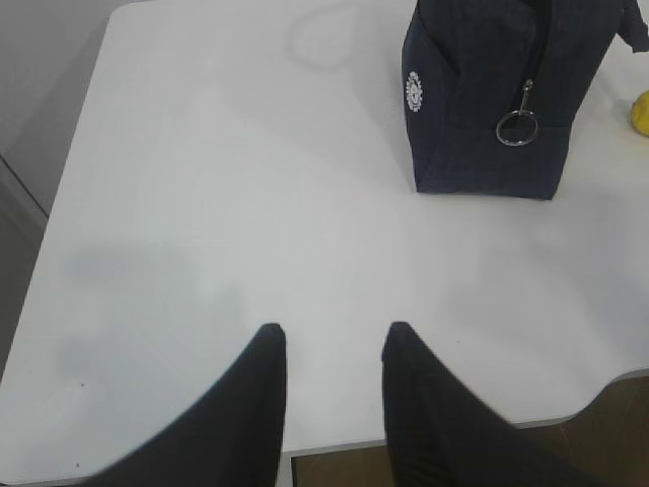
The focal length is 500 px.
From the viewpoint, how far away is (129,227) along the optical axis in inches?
17.59

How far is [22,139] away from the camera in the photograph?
723mm

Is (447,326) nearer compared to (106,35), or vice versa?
(447,326)

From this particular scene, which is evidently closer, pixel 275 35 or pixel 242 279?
pixel 242 279

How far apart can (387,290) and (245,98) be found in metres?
0.267

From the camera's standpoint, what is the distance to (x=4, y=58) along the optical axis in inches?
24.72

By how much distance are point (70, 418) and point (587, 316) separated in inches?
15.04

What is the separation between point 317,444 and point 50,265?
0.272 meters

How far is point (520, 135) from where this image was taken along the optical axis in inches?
15.20

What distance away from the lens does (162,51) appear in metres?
0.584

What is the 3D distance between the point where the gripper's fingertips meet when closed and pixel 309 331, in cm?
26.5

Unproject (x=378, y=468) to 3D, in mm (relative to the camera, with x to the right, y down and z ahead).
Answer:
(35, 158, 329)

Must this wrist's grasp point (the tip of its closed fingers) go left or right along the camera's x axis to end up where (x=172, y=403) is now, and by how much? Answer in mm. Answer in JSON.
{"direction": "left", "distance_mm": 110}

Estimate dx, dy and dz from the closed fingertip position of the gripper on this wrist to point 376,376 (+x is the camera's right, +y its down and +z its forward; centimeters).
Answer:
(3.5, 7.2, 23.9)

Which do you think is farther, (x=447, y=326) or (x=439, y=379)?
(x=447, y=326)

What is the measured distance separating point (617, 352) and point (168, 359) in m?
0.325

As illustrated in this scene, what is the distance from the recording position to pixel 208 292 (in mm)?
405

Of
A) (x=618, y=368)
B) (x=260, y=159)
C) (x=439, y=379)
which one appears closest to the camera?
(x=439, y=379)

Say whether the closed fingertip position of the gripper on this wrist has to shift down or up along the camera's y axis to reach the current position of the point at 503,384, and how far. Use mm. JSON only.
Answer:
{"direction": "down", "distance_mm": 74}

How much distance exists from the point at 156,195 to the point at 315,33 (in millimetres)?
273

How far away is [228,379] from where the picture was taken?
9.0 centimetres

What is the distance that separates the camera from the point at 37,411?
14.14 inches

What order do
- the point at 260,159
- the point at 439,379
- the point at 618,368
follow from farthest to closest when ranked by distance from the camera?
the point at 260,159, the point at 618,368, the point at 439,379

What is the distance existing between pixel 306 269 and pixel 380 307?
2.71 inches

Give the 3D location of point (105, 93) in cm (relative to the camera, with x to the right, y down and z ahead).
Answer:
(-23.9, -14.5, 54.9)

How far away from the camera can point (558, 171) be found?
41.1 cm

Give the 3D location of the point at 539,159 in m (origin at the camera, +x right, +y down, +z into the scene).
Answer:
(0.172, -0.054, 0.402)
